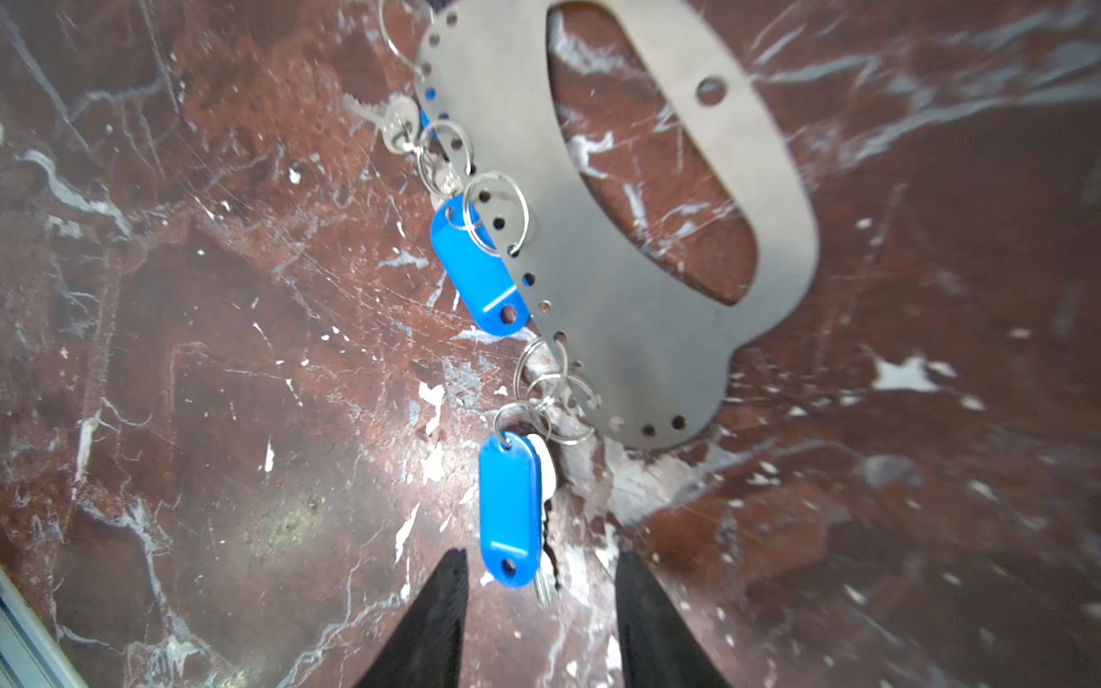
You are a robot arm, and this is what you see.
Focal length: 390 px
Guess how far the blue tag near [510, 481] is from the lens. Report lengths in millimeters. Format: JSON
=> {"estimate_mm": 125}
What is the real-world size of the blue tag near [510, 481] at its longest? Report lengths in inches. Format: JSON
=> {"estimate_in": 1.9}
